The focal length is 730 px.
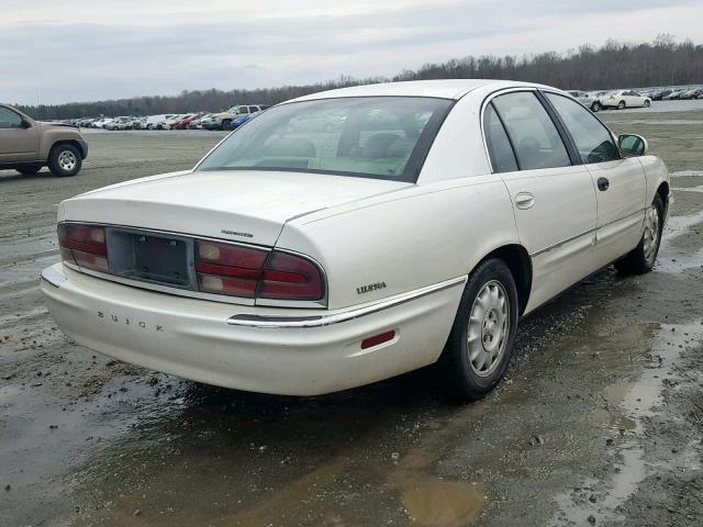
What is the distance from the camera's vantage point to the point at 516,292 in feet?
12.7

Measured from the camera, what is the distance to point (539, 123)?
4.50 m

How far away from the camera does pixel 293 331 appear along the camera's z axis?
2.74m

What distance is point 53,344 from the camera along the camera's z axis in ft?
15.5

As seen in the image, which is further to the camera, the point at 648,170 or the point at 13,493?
the point at 648,170

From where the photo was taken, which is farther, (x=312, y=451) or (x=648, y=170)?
(x=648, y=170)

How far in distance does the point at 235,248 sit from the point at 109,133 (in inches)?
2349

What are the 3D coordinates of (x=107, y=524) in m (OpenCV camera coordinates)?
(-0.90, 0.96, 2.71)

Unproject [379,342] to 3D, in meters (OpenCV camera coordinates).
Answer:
(0.11, 0.32, 2.94)

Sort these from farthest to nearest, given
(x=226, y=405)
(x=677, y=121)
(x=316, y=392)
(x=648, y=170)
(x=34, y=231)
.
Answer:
(x=677, y=121), (x=34, y=231), (x=648, y=170), (x=226, y=405), (x=316, y=392)

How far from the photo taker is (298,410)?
3613 millimetres

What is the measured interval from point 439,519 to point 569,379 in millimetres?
1543

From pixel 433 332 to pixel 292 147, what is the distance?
54.2 inches

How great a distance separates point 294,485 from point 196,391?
3.89 feet

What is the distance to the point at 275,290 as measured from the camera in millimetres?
2803

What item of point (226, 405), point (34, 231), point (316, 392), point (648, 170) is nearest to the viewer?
point (316, 392)

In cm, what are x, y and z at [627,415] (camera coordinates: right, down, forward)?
(130, 72, 345)

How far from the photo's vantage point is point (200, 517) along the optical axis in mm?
2717

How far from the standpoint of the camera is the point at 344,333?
278cm

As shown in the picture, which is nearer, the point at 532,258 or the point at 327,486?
the point at 327,486

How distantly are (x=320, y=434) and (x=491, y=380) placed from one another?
93 centimetres

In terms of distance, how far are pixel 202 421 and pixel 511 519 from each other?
1.59m

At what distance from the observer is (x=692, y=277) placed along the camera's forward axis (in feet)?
19.2
